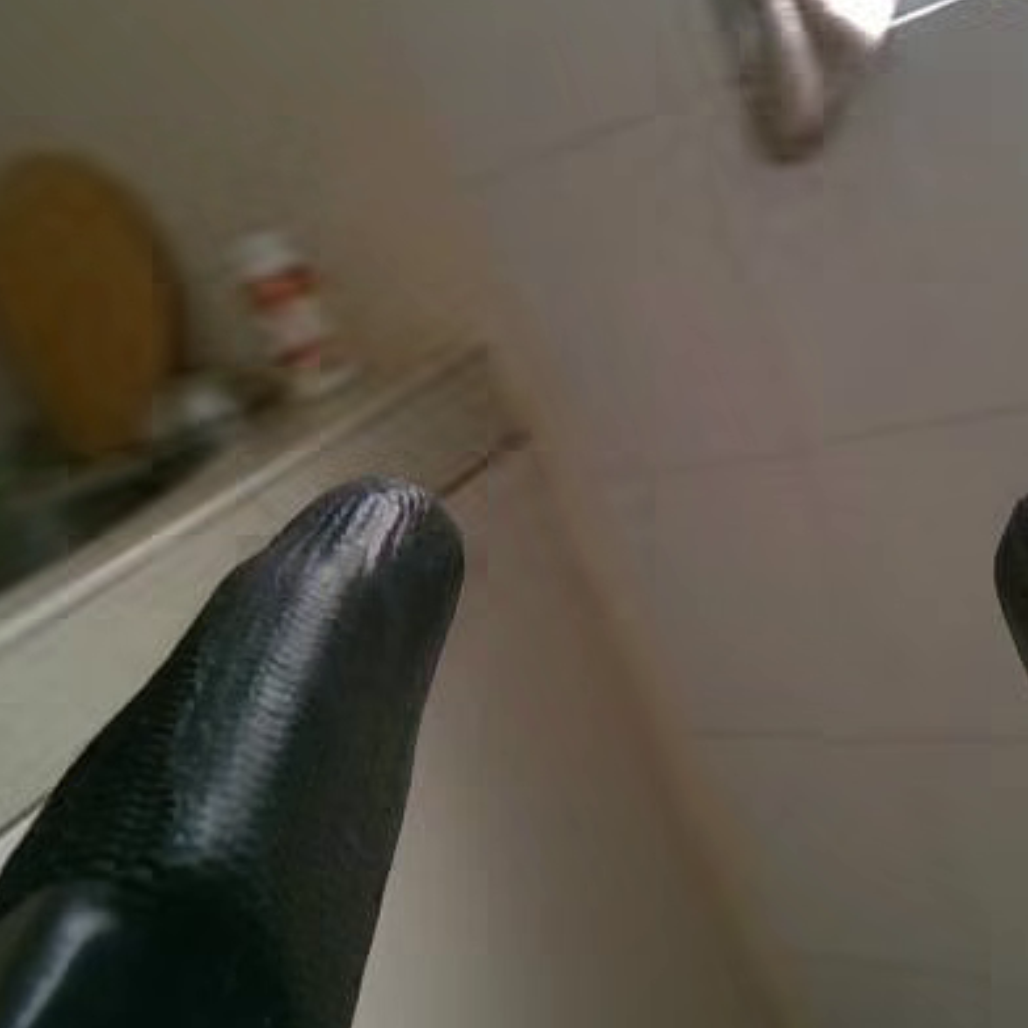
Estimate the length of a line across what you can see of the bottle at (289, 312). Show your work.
True size ≈ 5.1 cm
Edge pixels: (258, 325), (321, 301)
Size in pixels = sqrt((321 - 258)^2 + (325 - 301)^2) = 67 px
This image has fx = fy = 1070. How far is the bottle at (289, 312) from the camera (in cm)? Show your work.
Distance = focal length * true size / size in pixels = 1070 * 5.1 / 67 = 81.4 cm
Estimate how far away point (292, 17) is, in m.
0.806
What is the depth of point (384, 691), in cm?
8.2
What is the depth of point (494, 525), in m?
0.803
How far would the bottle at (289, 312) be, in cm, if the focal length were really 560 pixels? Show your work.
Distance = focal length * true size / size in pixels = 560 * 5.1 / 67 = 42.6 cm
